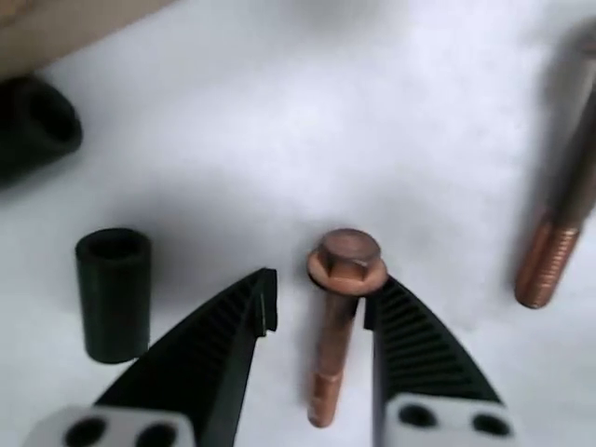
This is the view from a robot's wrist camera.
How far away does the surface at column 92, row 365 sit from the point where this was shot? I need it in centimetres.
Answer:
Its depth is about 14.0 centimetres.
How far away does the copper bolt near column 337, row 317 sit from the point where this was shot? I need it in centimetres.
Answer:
Its depth is about 11.5 centimetres.
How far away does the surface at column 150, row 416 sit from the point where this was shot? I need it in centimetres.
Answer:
Its depth is about 7.5 centimetres.
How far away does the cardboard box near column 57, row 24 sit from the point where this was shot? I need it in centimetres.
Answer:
Its depth is about 8.5 centimetres.
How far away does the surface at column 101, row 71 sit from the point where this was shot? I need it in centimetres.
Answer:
Its depth is about 9.6 centimetres.
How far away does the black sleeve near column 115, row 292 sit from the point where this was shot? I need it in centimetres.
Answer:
Its depth is about 10.7 centimetres.
